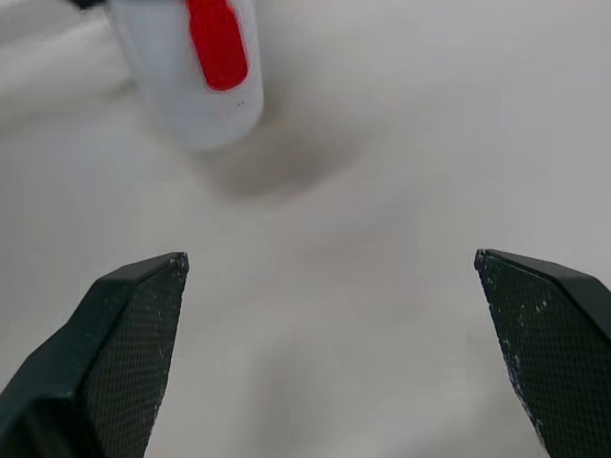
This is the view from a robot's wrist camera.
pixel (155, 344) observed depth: 0.078 m
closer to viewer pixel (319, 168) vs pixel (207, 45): Pixel (207, 45)
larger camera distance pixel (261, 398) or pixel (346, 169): Pixel (346, 169)
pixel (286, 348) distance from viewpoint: 0.122 m
